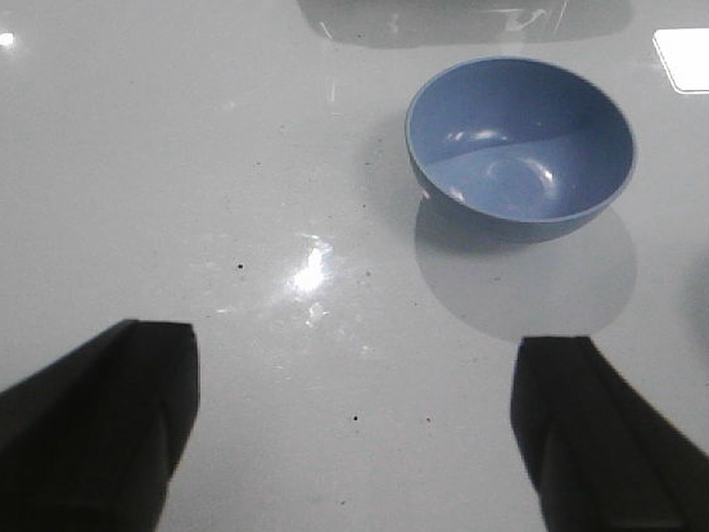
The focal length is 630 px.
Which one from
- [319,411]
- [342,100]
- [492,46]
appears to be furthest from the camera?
[492,46]

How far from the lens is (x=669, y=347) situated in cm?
35.3

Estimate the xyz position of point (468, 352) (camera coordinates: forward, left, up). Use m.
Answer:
(0.353, -0.063, -0.048)

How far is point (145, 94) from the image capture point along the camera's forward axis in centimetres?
47.0

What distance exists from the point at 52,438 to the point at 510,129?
39.3 centimetres

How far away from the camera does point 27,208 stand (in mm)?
413

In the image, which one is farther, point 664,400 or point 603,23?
point 603,23

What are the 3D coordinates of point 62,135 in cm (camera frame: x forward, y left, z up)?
(44.8, 20.7, 9.3)

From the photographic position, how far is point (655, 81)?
47.1cm

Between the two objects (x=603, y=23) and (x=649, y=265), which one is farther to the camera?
(x=603, y=23)

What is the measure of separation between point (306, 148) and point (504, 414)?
22.1 cm

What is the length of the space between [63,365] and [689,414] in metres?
0.328

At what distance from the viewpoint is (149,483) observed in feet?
0.286

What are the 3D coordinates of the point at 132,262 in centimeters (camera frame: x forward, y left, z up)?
(38.9, 13.5, 0.2)

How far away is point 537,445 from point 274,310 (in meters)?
0.283

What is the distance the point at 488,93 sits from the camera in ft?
1.368

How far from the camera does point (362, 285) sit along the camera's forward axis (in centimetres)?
37.7

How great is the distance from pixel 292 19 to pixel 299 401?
1.081 ft

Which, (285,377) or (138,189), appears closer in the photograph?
(285,377)

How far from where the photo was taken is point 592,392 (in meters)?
0.093

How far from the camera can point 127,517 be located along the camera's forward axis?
0.079 metres

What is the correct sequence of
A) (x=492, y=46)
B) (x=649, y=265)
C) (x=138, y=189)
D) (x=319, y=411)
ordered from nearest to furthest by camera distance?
(x=319, y=411) < (x=649, y=265) < (x=138, y=189) < (x=492, y=46)

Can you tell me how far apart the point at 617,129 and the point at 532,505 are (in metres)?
0.221
